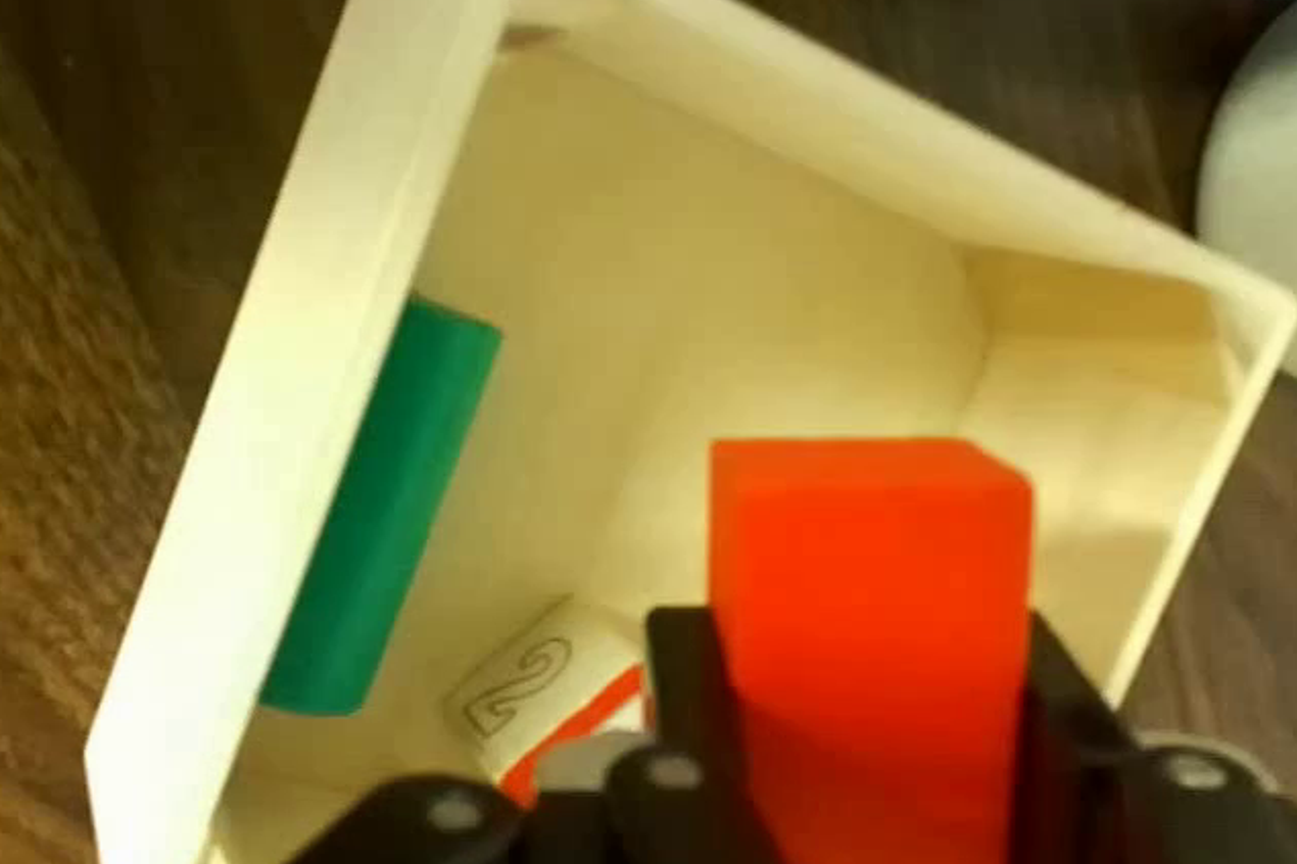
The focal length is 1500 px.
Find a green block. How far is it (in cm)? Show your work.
Pixel: (387, 511)
Edge pixels: (307, 716), (456, 314)
Span in the image = √((456 − 307)² + (716 − 314)²) = 429 px
True span ≈ 6.3 cm
Distance = focal length × true span ÷ span in the image = 1500 × 6.3 ÷ 429 = 22.0 cm
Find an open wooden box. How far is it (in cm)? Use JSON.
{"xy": [270, 385], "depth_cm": 19.6}
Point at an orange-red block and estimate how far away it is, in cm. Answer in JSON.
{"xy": [877, 583], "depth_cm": 14.7}
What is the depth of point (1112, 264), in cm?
22.1
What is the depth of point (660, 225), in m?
0.242
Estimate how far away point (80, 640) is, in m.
0.231
